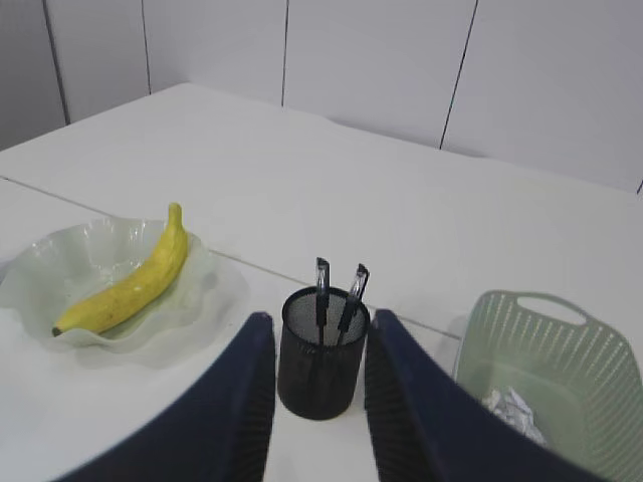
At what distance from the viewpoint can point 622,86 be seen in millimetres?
923

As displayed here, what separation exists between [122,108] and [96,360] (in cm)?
77.1

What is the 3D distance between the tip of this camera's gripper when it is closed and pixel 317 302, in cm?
37.2

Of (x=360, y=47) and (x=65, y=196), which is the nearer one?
(x=65, y=196)

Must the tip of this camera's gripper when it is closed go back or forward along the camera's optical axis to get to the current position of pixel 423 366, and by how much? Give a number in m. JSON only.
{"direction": "back", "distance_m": 0.031}

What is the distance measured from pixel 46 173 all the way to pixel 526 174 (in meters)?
0.914

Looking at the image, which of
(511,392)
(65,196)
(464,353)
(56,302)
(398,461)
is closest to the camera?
(398,461)

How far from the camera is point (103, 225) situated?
637 mm

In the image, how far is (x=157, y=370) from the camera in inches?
20.32

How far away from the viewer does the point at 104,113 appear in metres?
1.097

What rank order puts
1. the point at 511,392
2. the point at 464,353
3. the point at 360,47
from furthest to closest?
the point at 360,47
the point at 464,353
the point at 511,392

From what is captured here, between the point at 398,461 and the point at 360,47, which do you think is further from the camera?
the point at 360,47

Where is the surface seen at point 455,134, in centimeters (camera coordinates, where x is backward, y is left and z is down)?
(-108.9, -29.1, -19.3)

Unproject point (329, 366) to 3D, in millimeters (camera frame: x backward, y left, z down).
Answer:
(-438, -5, 128)

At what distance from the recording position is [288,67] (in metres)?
1.183

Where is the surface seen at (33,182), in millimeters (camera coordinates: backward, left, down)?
(-819, 477, -65)

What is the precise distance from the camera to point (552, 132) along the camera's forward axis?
100.9cm

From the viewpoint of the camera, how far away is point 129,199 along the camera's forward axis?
2.627 feet

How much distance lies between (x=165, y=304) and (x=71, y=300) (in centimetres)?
10.8

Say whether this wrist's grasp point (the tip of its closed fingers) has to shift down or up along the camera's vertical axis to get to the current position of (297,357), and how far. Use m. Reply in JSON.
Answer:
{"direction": "down", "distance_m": 0.097}

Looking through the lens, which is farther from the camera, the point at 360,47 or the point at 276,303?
the point at 360,47

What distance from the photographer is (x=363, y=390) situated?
518 mm

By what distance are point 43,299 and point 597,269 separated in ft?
2.474

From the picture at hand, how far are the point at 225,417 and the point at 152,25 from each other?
1407 millimetres

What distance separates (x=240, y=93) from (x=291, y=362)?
96.5 cm

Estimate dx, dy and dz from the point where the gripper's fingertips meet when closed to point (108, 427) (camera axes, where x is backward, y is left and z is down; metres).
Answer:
(-0.334, 0.196, 0.163)

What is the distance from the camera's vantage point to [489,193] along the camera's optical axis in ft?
3.075
